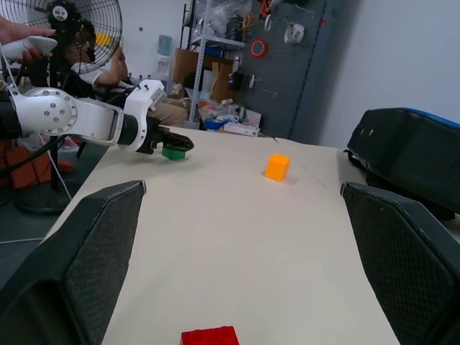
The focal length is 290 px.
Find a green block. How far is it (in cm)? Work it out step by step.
Position in the image: (173, 154)
Endpoints: (162, 153), (184, 157)
Apparent size = √((184 − 162)² + (157 − 153)²) = 22 px
True size ≈ 4.1 cm
Distance = focal length × true size / apparent size = 290 × 4.1 / 22 = 54.0 cm
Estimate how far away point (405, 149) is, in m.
0.45
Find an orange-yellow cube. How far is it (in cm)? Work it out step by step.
Position in the image: (278, 163)
Endpoints: (273, 179), (281, 155)
Apparent size = √((281 − 273)² + (179 − 155)²) = 25 px
True size ≈ 4.7 cm
Distance = focal length × true size / apparent size = 290 × 4.7 / 25 = 54.5 cm
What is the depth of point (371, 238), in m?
0.08
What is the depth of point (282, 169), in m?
0.52
